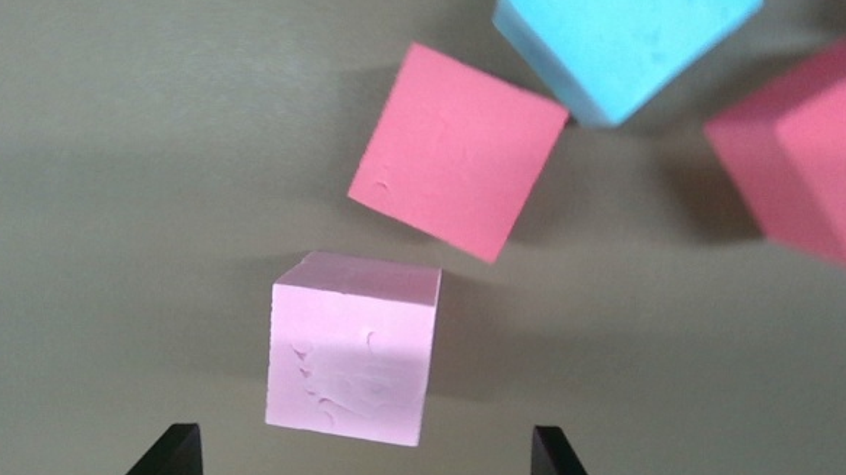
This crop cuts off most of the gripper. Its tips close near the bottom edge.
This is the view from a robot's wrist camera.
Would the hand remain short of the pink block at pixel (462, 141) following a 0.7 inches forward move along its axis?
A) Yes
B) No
A
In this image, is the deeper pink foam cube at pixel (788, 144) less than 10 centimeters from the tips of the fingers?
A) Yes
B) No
B
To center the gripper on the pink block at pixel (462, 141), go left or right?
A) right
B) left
A
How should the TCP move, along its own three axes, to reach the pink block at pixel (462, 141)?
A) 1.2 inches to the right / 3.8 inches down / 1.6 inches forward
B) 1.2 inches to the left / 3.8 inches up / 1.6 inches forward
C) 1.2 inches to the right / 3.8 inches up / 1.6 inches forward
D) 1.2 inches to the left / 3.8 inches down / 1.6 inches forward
C
